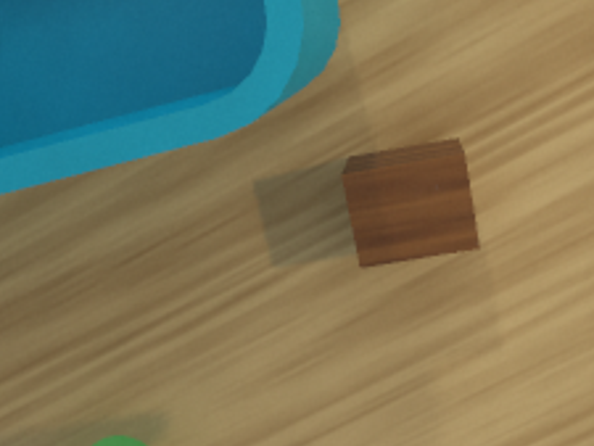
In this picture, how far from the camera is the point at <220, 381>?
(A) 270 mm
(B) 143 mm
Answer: A
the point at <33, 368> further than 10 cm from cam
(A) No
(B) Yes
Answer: B
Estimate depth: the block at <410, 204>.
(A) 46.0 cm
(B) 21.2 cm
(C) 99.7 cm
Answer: B
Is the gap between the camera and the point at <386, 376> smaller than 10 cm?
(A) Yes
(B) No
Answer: B
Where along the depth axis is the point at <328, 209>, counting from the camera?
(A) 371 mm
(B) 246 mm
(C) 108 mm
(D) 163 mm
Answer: B
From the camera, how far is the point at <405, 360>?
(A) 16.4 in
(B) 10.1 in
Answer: B
